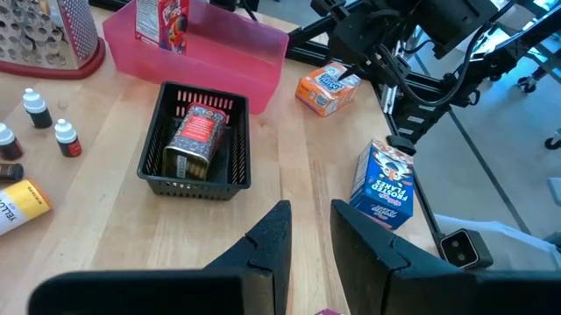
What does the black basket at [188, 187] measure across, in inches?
4.3 in

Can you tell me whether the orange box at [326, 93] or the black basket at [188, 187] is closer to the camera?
The black basket

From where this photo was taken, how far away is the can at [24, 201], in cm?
24.3 cm

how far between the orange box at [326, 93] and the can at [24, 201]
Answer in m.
0.411 m

